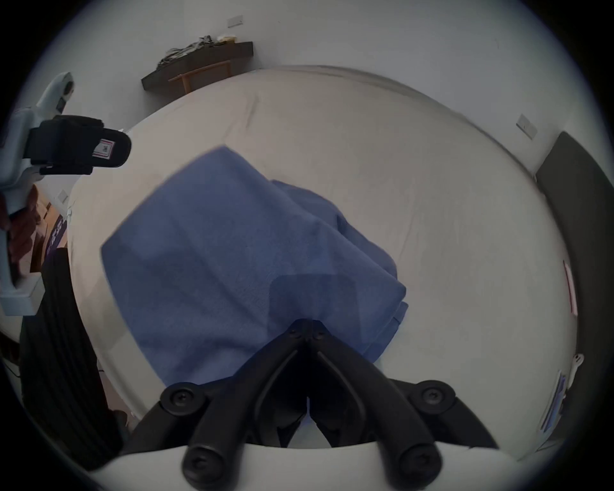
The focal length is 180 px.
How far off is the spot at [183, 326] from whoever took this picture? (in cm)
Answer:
10.9 centimeters
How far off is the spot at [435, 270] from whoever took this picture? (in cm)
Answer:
14.7 centimeters
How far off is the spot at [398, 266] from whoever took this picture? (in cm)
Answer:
14.8 centimeters
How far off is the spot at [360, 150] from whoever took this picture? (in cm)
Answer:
23.6 centimeters
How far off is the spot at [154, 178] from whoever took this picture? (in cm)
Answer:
20.8 centimeters
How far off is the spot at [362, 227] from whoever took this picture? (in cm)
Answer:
16.7 centimeters
